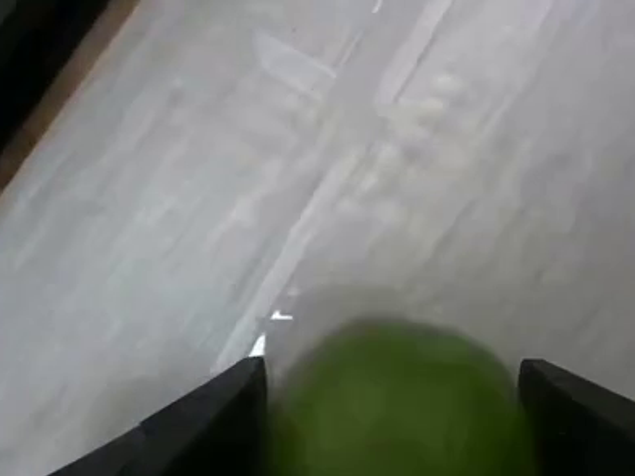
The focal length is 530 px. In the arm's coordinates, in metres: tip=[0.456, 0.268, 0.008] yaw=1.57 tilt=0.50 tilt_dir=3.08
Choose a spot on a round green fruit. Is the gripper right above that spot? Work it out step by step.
Round green fruit: at (403, 444)
Spot straight below the gripper: (392, 386)
Error right in the image ≈ -0.002 m
Error up in the image ≈ -0.008 m
Image right, in the arm's axes = (cos(yaw), sin(yaw)) = (cos(1.57), sin(1.57)) = (0.001, 1.000)
Image up, in the arm's axes = (-sin(yaw), cos(yaw)) = (-1.000, 0.001)
Move = error right * image right + error up * image up = -0.002 * (0.001, 1.000) + (-0.008) * (-1.000, 0.001) = (0.008, -0.002) m
Target = tip + move = (0.456, 0.268) + (0.008, -0.002) = (0.464, 0.266) m
Distance to move = sqrt(0.008^2 + (-0.002)^2) = 0.008 m
Lined up (within 0.02 m)? 0.008 < 0.02, so yes
